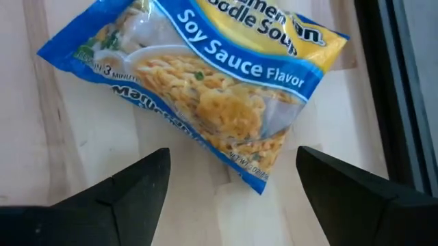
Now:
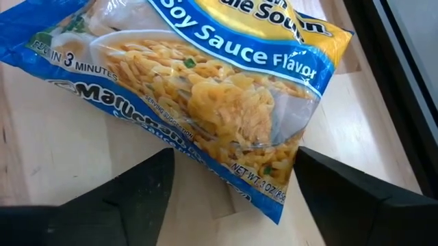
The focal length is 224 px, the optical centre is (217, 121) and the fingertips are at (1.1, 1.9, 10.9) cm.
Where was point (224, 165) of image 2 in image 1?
[222, 152]
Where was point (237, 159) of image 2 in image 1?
[232, 149]
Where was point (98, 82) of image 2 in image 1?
[128, 84]
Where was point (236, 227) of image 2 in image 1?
[230, 193]
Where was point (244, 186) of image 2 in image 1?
[237, 168]
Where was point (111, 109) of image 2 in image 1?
[137, 102]
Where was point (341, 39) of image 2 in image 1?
[334, 47]
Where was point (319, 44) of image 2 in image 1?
[310, 55]
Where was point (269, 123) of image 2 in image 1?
[260, 123]
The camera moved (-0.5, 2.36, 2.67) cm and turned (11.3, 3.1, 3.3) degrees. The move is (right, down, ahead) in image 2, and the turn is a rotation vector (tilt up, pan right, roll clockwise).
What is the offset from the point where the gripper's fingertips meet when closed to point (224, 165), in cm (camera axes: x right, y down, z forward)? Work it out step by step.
Match in image 1: (222, 152)
Lens distortion: small
Corrected for the turn = (222, 152) rotated by (-11.3, -3.1, -3.3) degrees = (213, 199)
Parallax in y = 199 - 165 = 34 px
Pixels from centre = 199 - 121 = 78 px
Depth = (focal length * move down - pixels from centre * move ahead) / parallax = (224 * 2.36 - 78 * 2.67) / 34 = (528.64 - 208.26) / 34 = 320.38 / 34 = 9.4 cm
Right of the camera = (x - centre x) * depth / focal length = (224 - 217) * 9.4 / 224 = 0.3 cm
Down from the camera = (y - centre y) * depth / focal length = (165 - 121) * 9.4 / 224 = 1.8 cm
Offset = (right, down, depth) - fingertips = (0.3, 1.8, 9.4) - (1.1, 1.9, 10.9) = (-0.8, -0.1, -1.5) cm
Is that point where the fingertips would close? yes
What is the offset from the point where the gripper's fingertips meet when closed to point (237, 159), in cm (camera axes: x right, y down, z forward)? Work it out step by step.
Match in image 1: (232, 149)
Lens distortion: small
Corrected for the turn = (232, 149) rotated by (-11.3, -3.1, -3.3) degrees = (223, 195)
Parallax in y = 195 - 159 = 36 px
Pixels from centre = 195 - 121 = 74 px
Depth = (focal length * move down - pixels from centre * move ahead) / parallax = (224 * 2.36 - 74 * 2.67) / 36 = (528.64 - 197.58) / 36 = 331.06 / 36 = 9.2 cm
Right of the camera = (x - centre x) * depth / focal length = (237 - 217) * 9.2 / 224 = 0.8 cm
Down from the camera = (y - centre y) * depth / focal length = (159 - 121) * 9.2 / 224 = 1.6 cm
Offset = (right, down, depth) - fingertips = (0.8, 1.6, 9.2) - (1.1, 1.9, 10.9) = (-0.3, -0.3, -1.7) cm
Is that point where the fingertips would close? yes
